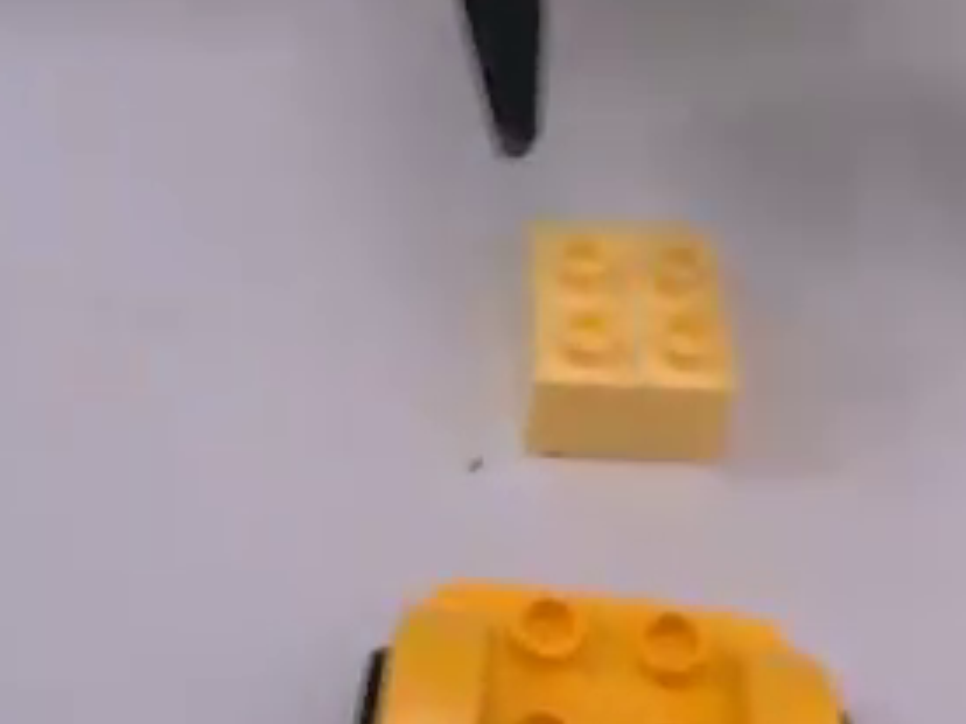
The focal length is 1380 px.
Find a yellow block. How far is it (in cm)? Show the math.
Location: (635, 375)
Edges: (628, 456), (636, 225)
Apparent size = sqrt((636 - 628)**2 + (456 - 225)**2) = 231 px
Physical size ~ 3.9 cm
Depth = focal length * physical size / apparent size = 1380 * 3.9 / 231 = 23.3 cm
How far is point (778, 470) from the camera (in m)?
0.229
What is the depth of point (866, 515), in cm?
22.5
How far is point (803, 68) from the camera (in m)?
0.312
